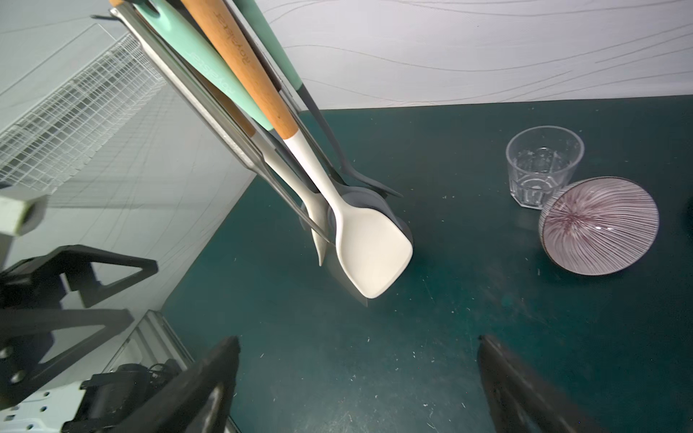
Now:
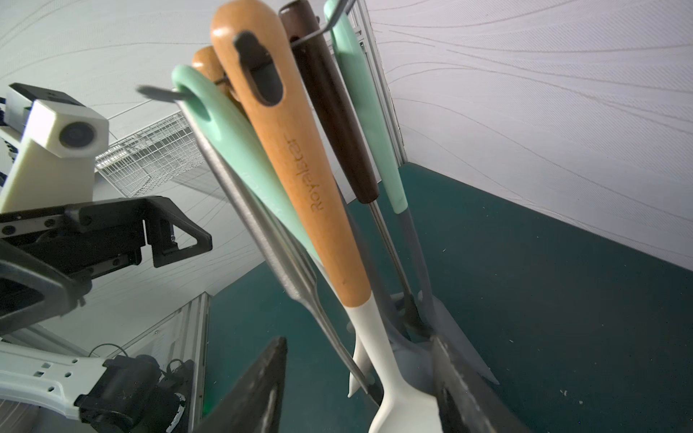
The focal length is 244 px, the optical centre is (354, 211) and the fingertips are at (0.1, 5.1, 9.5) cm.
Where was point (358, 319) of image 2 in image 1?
[298, 148]
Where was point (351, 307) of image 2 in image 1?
[289, 138]
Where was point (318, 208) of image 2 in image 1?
[246, 61]
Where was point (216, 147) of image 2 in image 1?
[166, 39]
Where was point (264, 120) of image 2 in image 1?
[198, 2]
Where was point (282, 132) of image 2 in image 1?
[211, 10]
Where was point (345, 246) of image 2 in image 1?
[271, 88]
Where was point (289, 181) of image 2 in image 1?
[224, 45]
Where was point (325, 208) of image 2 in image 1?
[250, 60]
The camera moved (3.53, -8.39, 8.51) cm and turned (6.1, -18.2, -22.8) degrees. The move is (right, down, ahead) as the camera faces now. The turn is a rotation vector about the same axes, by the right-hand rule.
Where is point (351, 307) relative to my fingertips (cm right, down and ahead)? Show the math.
In image 1: (289, 138)
Lens distortion: small, but non-square pixels can throw off triangulation
Depth ≈ 13.0 cm
Right of the camera ≈ -0.2 cm
Down from the camera ≈ 4.8 cm
Offset = (right, down, depth) − fingertips = (-0.2, 4.8, 13.0) − (0.1, 5.1, 9.5) = (-0.3, -0.3, 3.5) cm
Would the fingertips close on that exact spot? no
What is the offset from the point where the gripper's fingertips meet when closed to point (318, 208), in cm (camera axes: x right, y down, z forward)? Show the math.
In image 1: (246, 61)
Lens distortion: small, but non-square pixels can throw off triangulation
Depth ≈ 10.1 cm
Right of the camera = (x − centre x) × depth ÷ focal length = (318 − 354) × 10.1 ÷ 244 = -1.5 cm
Down from the camera = (y − centre y) × depth ÷ focal length = (208 − 211) × 10.1 ÷ 244 = -0.1 cm
Offset = (right, down, depth) − fingertips = (-1.5, -0.1, 10.1) − (0.1, 5.1, 9.5) = (-1.6, -5.2, 0.6) cm
Would the fingertips close on that exact spot? no
